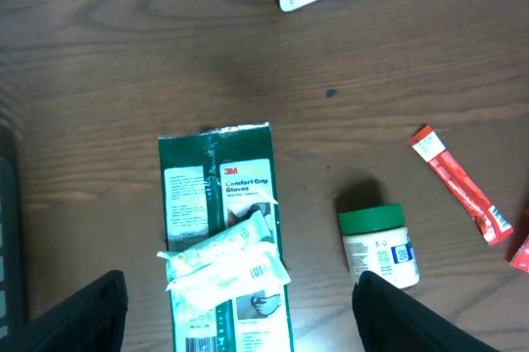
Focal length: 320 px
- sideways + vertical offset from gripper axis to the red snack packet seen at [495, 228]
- Right by 299 millimeters, then down by 143 millimeters.
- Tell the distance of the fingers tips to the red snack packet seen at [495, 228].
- Roughly 405 millimeters.
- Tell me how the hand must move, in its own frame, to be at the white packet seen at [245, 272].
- Right by 9 millimeters, then down by 173 millimeters, then forward by 193 millimeters.
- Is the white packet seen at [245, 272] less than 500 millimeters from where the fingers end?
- Yes
